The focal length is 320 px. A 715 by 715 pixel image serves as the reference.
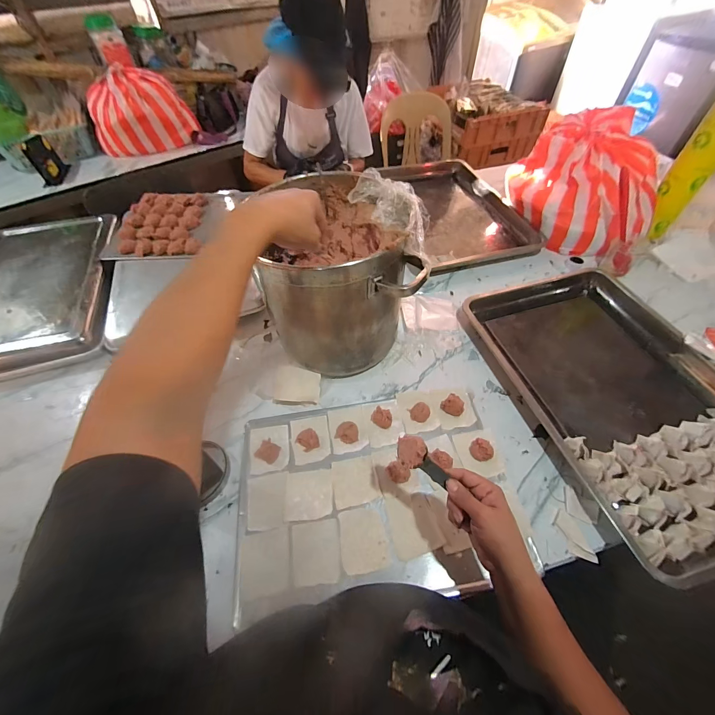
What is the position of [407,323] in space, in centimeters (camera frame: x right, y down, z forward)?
(11.8, -8.2, 75.2)

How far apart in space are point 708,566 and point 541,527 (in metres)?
0.213

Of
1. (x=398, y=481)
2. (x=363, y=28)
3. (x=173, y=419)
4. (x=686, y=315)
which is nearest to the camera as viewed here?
(x=173, y=419)

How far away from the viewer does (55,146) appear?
1.454 metres

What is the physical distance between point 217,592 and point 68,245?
116.9cm

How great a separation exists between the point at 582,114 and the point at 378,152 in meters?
0.981

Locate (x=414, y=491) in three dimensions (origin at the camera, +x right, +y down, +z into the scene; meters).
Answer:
(0.097, 0.228, 0.534)

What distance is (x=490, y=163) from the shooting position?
5.708ft

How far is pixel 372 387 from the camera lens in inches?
26.42

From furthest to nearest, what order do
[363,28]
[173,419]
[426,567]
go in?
1. [363,28]
2. [426,567]
3. [173,419]

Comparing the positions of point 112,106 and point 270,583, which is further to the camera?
point 112,106

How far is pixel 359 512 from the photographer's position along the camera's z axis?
0.523m

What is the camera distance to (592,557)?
46.9 centimetres

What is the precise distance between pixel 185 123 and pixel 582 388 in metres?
1.989

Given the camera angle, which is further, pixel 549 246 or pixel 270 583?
pixel 549 246

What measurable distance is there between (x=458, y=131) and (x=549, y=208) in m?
1.110

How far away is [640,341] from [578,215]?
15.45 inches

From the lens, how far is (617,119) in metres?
0.952

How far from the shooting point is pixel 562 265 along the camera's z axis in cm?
88.6

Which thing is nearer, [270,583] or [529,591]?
[529,591]

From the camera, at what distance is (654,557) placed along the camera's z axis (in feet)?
1.475

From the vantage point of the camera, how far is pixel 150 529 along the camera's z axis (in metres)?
0.249

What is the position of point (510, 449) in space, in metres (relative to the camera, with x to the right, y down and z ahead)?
(0.278, 0.166, 0.572)
